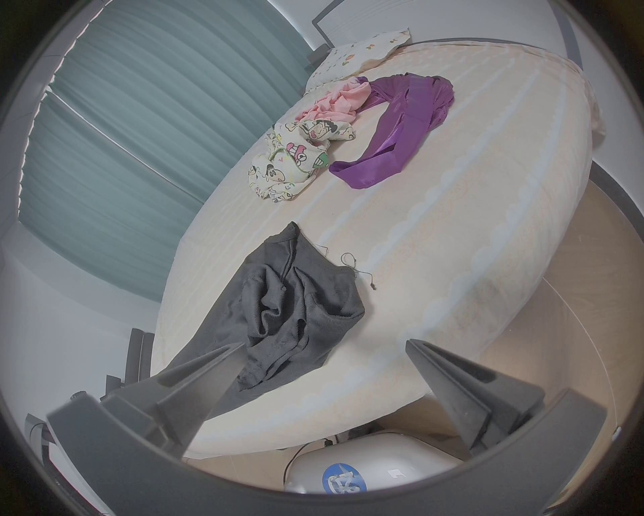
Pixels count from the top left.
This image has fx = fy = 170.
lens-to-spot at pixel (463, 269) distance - 4.5 inches.
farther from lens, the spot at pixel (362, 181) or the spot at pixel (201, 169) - The spot at pixel (201, 169).
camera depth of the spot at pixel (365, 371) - 5.0 inches.
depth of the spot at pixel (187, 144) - 42.0 inches.
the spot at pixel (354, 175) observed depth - 8.1 inches.
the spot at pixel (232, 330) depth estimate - 9.3 inches.
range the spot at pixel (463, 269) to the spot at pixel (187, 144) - 72.1 inches.
